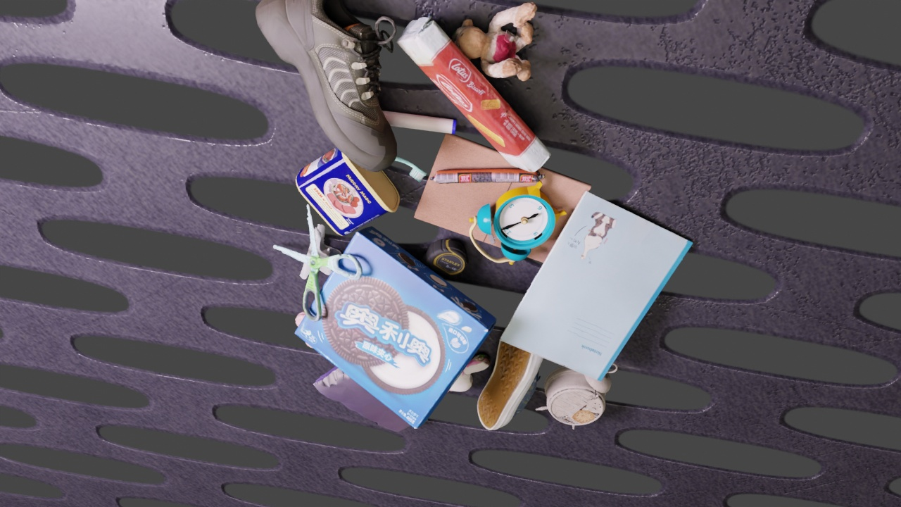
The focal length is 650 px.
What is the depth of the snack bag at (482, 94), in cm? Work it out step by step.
Edges: (408, 23), (538, 169)
True size ~ 23.5 cm
Size in the image = sqrt((538 - 408)**2 + (169 - 23)**2) = 195 px
Distance = focal length * true size / size in the image = 650 * 23.5 / 195 = 78.3 cm
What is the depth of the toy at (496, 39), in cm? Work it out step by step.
Edges: (452, 38), (533, 38)
True size ~ 9.3 cm
Size in the image = 533 - 452 = 81 px
Distance = focal length * true size / size in the image = 650 * 9.3 / 81 = 74.6 cm
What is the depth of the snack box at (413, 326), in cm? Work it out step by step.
Edges: (326, 280), (470, 385)
True size ~ 26.1 cm
Size in the image = sqrt((470 - 326)**2 + (385 - 280)**2) = 178 px
Distance = focal length * true size / size in the image = 650 * 26.1 / 178 = 95.3 cm
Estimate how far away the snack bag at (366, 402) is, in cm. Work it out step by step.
Edges: (324, 374), (397, 431)
True size ~ 15.9 cm
Size in the image = sqrt((397 - 324)**2 + (431 - 374)**2) = 93 px
Distance = focal length * true size / size in the image = 650 * 15.9 / 93 = 111.1 cm
